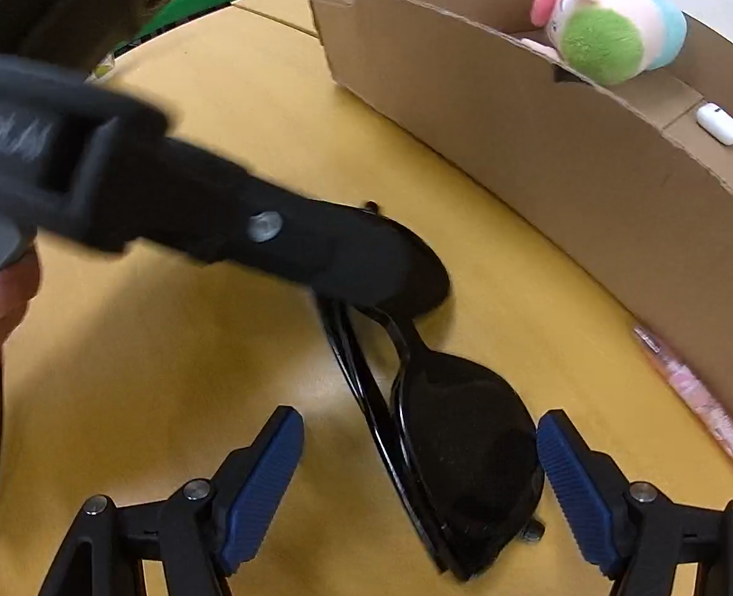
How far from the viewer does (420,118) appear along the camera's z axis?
179mm

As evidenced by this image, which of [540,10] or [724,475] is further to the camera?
[540,10]

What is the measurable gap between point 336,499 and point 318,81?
0.857 feet

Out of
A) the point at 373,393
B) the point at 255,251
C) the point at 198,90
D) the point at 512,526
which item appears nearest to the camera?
the point at 255,251

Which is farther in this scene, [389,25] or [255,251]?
[389,25]

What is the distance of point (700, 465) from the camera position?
9.8 cm

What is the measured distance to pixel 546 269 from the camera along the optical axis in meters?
0.15

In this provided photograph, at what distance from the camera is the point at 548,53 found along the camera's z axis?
0.766ft

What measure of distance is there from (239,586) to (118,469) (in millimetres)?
65

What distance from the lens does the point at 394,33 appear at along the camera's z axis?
14.3 centimetres

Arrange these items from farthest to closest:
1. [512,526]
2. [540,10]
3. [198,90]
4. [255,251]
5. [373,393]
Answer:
[198,90], [540,10], [373,393], [512,526], [255,251]

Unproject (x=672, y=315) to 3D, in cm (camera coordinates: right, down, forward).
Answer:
(11.4, 0.6, 11.0)

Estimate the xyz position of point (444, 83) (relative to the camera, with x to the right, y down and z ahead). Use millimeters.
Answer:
(30, -92, 143)

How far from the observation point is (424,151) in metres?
0.19

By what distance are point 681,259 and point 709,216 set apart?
23mm

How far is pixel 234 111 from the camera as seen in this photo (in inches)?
9.23

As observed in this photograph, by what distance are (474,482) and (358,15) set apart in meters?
0.21

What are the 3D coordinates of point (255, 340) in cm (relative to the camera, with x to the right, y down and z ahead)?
(-4.3, 1.6, 14.3)

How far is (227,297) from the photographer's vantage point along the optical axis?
15.4 cm

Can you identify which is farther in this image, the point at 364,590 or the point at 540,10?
the point at 540,10

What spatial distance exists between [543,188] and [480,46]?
62 millimetres

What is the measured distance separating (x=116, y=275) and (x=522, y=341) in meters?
0.19

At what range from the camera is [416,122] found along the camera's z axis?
7.29 inches
